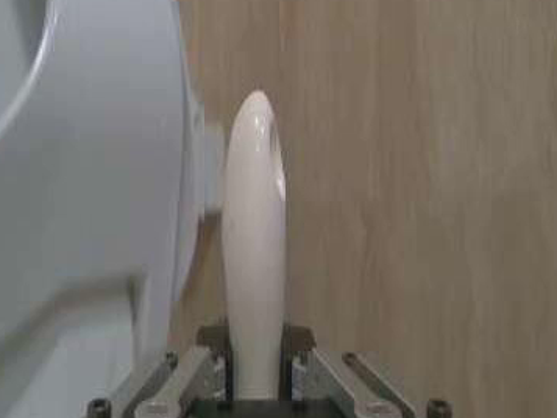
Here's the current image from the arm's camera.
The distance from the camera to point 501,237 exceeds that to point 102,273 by 21 cm.
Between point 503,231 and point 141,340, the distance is 35 cm.
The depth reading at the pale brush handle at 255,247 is 17 cm.
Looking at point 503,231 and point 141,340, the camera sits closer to point 141,340.
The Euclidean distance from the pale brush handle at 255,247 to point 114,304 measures 16 cm.
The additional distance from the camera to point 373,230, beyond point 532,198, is 9 cm.
